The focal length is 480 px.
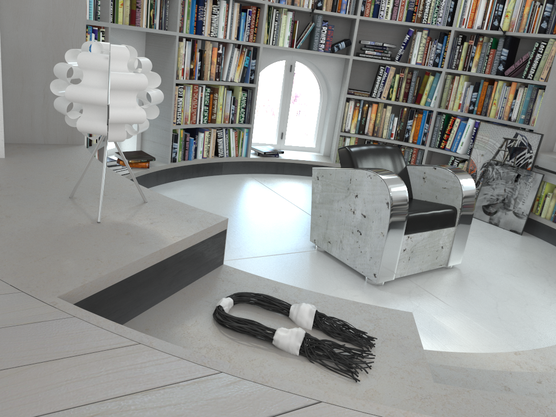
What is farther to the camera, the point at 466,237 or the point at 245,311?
the point at 466,237

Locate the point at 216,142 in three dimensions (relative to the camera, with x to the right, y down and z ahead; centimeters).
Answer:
(-59, -50, 467)

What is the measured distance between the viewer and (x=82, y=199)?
1639mm

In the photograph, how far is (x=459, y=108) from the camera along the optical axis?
4683 mm

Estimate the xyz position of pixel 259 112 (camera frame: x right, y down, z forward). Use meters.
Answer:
(-1.19, -5.34, 31.56)

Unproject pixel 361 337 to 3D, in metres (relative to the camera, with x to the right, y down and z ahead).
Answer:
(0.23, 0.40, 1.35)

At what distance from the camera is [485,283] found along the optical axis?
3101 millimetres

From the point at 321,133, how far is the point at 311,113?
27.6m

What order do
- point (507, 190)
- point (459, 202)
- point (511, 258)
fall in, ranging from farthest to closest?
point (507, 190), point (511, 258), point (459, 202)

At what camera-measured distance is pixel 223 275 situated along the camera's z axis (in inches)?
63.6

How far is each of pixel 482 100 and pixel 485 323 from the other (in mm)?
2627

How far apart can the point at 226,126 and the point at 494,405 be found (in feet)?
12.4

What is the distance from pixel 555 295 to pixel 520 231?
119 cm

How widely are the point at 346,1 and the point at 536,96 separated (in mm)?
1948

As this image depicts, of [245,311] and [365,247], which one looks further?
[365,247]

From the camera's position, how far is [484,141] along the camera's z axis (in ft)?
14.6

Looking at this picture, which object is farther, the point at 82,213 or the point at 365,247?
the point at 365,247

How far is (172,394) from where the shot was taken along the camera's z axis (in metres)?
0.81

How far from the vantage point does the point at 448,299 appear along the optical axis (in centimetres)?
281

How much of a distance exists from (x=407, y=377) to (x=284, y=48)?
3930 millimetres

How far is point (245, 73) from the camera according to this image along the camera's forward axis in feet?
15.1

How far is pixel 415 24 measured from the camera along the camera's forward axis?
4.64m

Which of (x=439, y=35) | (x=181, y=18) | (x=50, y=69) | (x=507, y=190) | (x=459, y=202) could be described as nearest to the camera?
(x=50, y=69)
